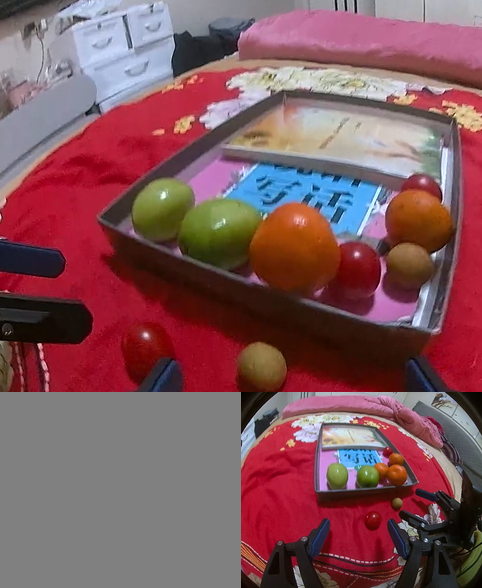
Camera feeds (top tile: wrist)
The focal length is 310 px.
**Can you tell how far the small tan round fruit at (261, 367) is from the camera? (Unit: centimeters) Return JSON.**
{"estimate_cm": 12.2}

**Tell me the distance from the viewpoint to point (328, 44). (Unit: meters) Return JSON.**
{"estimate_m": 0.693}

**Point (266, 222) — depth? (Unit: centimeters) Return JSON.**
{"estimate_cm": 14.0}

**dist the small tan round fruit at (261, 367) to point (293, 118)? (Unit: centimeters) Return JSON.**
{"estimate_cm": 29.6}

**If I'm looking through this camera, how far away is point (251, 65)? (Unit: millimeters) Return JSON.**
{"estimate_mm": 772}

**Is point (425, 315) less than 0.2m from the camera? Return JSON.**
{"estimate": true}

